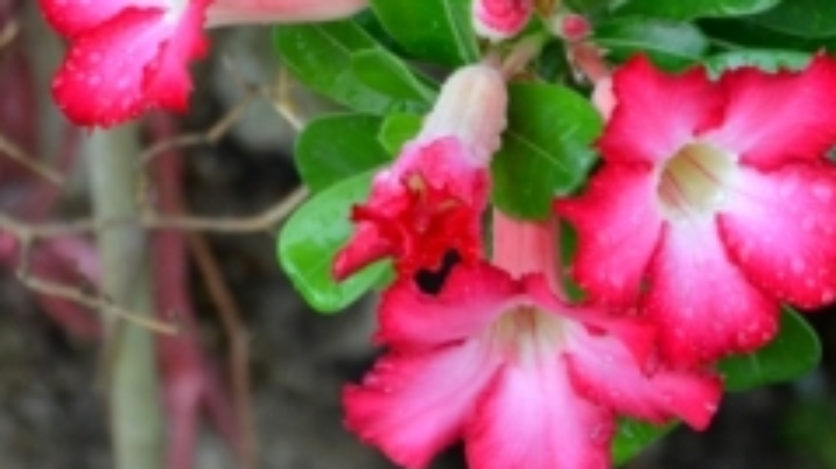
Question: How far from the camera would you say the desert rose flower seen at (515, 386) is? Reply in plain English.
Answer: It's 526 mm away.

